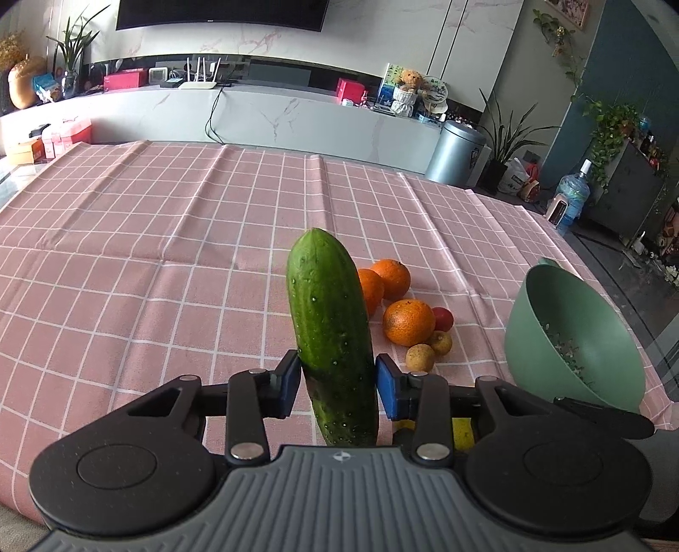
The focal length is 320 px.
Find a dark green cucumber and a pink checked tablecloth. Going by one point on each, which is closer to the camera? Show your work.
Dark green cucumber: at (331, 323), depth ≈ 12.6 cm
Pink checked tablecloth: at (170, 263), depth ≈ 29.4 cm
Compare the depths: 12.6 < 29.4
Answer: dark green cucumber
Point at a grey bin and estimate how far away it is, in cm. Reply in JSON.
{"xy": [456, 157], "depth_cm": 153.4}
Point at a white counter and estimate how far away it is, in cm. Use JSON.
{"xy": [297, 123], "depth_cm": 154.3}
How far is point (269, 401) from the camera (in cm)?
9.8
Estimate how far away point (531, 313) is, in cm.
23.5
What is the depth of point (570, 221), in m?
2.035
